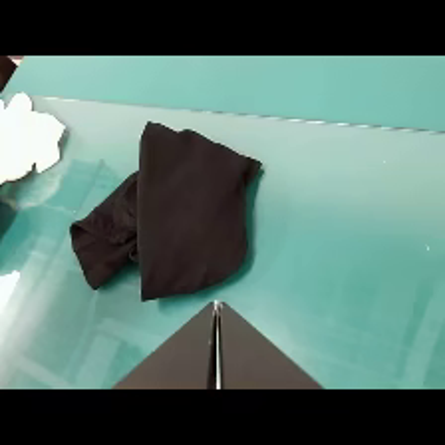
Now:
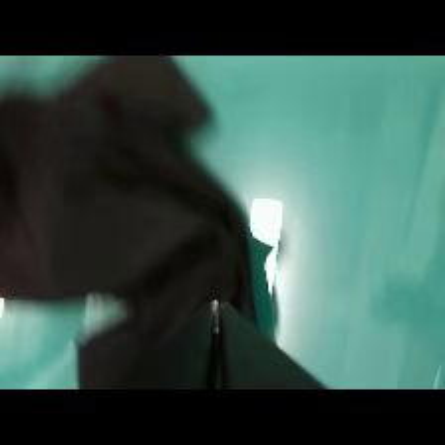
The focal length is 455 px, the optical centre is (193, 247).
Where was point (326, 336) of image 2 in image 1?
out of view
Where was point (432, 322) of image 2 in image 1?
out of view
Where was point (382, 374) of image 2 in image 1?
out of view
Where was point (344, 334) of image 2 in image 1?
out of view
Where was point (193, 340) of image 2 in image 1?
on the gripper
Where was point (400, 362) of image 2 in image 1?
out of view
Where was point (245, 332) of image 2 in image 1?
on the gripper
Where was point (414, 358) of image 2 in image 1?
out of view
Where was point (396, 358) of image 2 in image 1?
out of view
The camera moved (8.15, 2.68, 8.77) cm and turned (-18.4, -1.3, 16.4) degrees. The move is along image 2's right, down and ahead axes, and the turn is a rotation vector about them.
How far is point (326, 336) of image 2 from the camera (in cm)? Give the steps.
Same point in image 1: out of view, so can't triangulate
Depth ~ 36.3 cm
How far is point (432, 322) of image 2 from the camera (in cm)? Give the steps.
Same point in image 1: out of view, so can't triangulate
Depth ~ 32.9 cm
